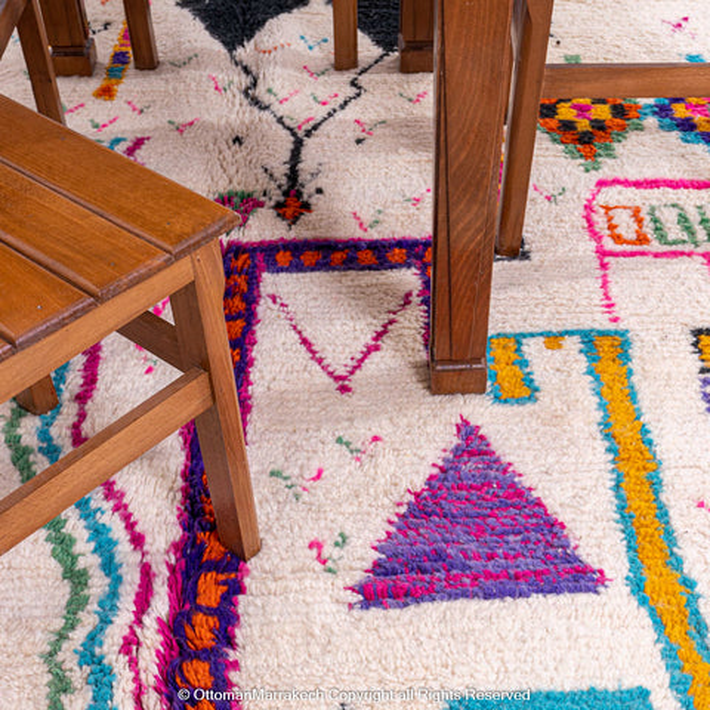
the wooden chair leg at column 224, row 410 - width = 5 cm
